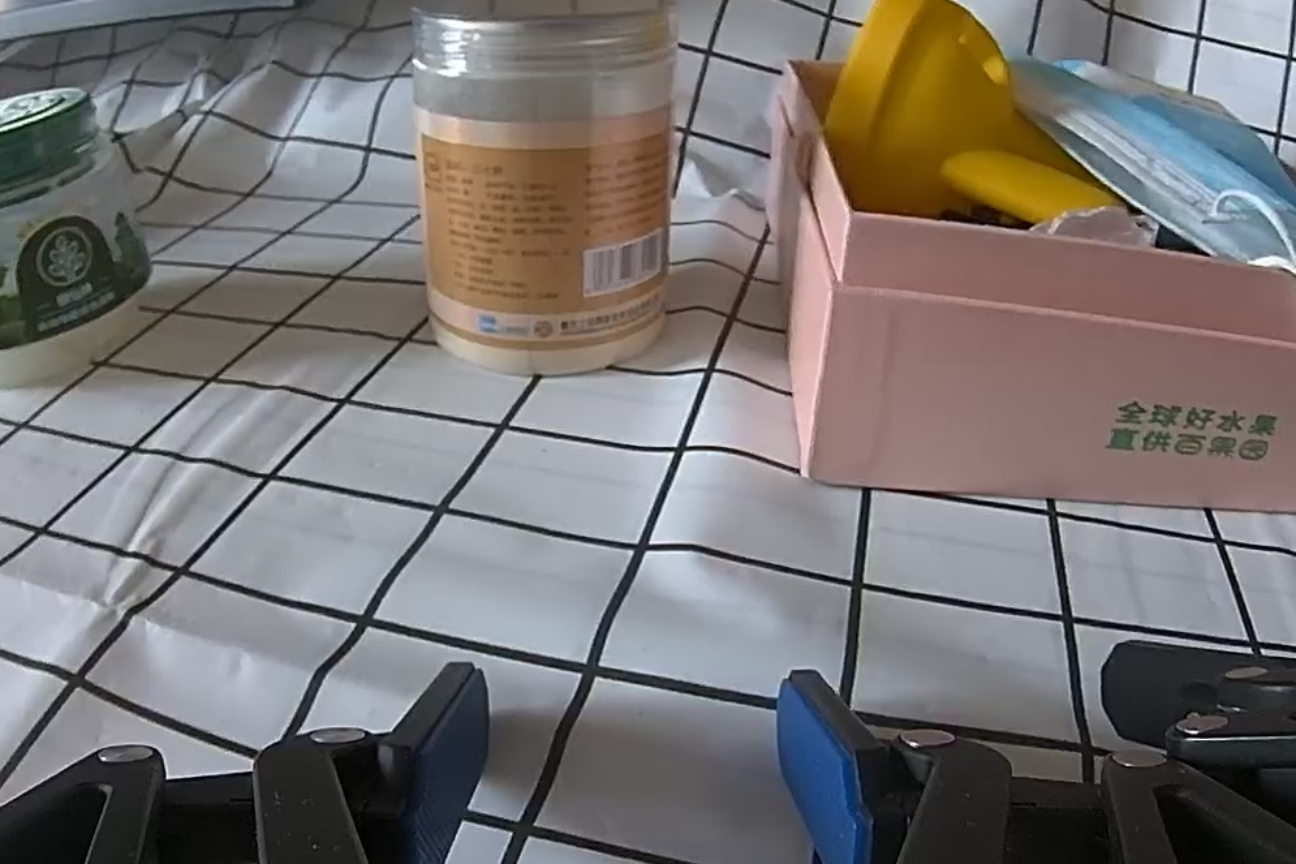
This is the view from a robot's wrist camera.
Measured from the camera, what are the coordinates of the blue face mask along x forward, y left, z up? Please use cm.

(23.8, -16.0, 8.7)

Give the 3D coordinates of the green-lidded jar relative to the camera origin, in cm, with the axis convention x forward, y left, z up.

(26.4, 19.9, 7.4)

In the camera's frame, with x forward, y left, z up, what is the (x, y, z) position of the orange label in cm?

(24.9, 2.2, 7.3)

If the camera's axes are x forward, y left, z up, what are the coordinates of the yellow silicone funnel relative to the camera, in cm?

(26.6, -8.3, 11.8)

